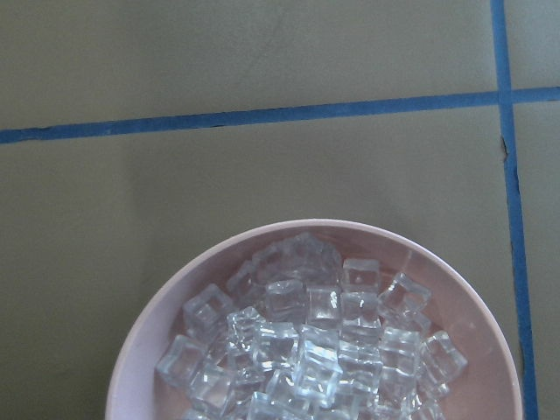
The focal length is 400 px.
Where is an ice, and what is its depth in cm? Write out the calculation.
Pixel: (178, 367)
Edges: (167, 352), (196, 371)
Apparent size = sqrt((196 - 167)^2 + (371 - 352)^2) = 35 px
Actual size ≈ 2.1 cm
Distance = focal length * actual size / apparent size = 400 * 2.1 / 35 = 24.0 cm
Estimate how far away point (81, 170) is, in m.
0.291
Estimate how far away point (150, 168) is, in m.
0.292
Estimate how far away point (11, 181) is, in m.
0.289
